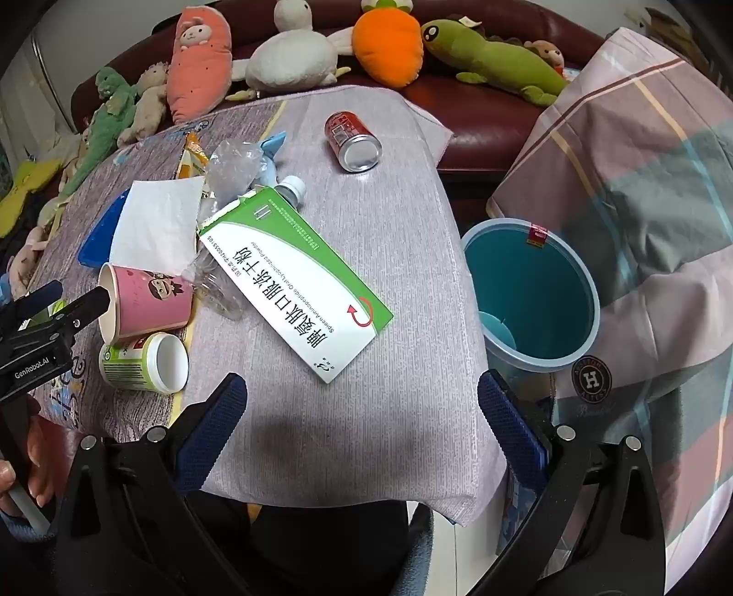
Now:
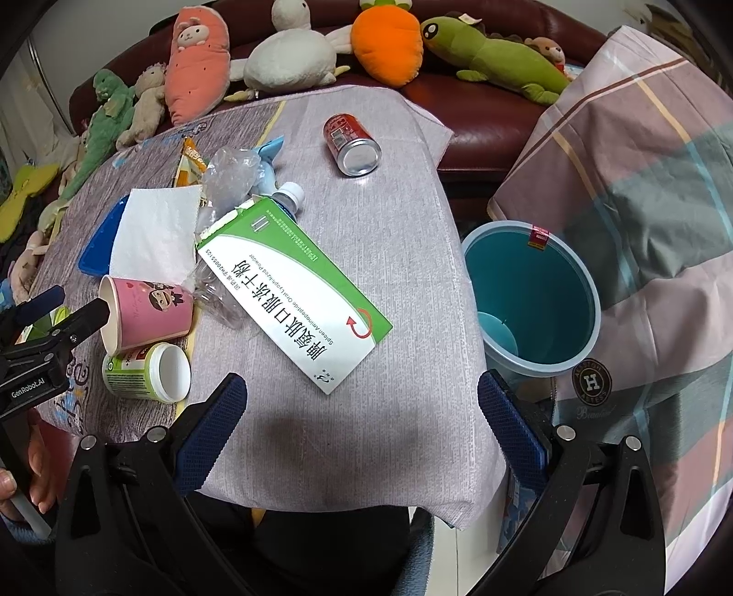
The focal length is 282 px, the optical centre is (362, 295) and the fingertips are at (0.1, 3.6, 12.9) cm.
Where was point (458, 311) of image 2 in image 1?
[459, 303]
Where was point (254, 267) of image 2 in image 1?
[256, 254]
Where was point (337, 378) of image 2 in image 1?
[337, 366]
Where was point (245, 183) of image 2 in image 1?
[247, 175]
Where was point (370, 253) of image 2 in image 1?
[370, 246]
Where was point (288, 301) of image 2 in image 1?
[288, 288]
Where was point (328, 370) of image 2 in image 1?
[329, 358]
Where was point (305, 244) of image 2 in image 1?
[307, 232]
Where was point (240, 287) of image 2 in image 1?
[241, 274]
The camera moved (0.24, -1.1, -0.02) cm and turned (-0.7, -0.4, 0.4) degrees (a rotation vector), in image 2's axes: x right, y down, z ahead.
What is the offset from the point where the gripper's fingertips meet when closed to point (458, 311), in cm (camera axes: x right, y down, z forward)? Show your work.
Same point in image 1: (459, 303)
Lens distortion: too large to triangulate
Depth ≈ 24.4 cm
Right of the camera ≈ 8.7 cm
Down from the camera ≈ 1.5 cm
Offset = (right, down, depth) - fingertips = (8.7, 1.5, 24.4) - (0.1, 3.6, 12.9) = (8.6, -2.1, 11.5) cm
Is that point where the fingertips would close? no
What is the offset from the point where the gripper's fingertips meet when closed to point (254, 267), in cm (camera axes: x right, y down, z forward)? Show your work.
Same point in image 1: (256, 254)
Lens distortion: too large to triangulate
Depth ≈ 18.8 cm
Right of the camera ≈ -7.6 cm
Down from the camera ≈ -2.0 cm
Offset = (right, down, depth) - fingertips = (-7.6, -2.0, 18.8) - (0.1, 3.6, 12.9) = (-7.7, -5.6, 5.9) cm
Is that point where the fingertips would close? no
